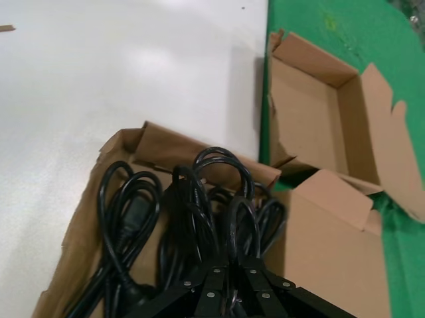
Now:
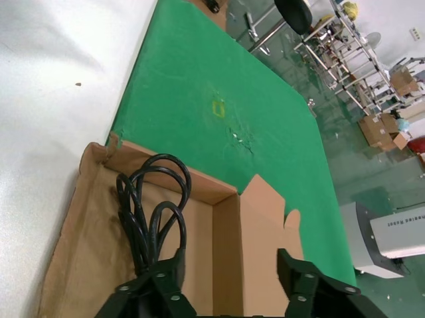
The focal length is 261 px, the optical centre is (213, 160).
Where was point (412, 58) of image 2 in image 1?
out of view
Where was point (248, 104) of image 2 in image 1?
[353, 21]
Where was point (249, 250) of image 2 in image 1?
[370, 110]
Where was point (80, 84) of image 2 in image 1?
[244, 8]
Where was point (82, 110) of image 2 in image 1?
[249, 23]
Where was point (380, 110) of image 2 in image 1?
out of view
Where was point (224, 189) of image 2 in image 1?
[348, 71]
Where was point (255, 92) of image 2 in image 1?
[358, 11]
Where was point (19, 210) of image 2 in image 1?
[236, 74]
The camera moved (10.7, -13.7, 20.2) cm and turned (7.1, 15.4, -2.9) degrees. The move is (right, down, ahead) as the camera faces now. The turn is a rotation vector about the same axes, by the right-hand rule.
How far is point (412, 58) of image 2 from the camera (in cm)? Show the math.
In image 1: out of view, so can't triangulate
Depth by eye ≈ 467.6 cm
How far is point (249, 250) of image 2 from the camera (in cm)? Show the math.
In image 1: (370, 110)
Lens distortion: small
With the camera's turn undone = (370, 110) rotated by (-7.1, -15.4, 2.9) degrees = (286, 152)
Shift in y = 152 − 250 = -98 px
Pixels from centre = 152 − 160 = -8 px
Depth = (focal length × move down − pixels from centre × move ahead) / shift = (261 × (-13.7) − (-8) × 20.2) / (-98) = (-3575.7 − (-161.6)) / (-98) = -3414.1 / (-98) = 34.8 cm
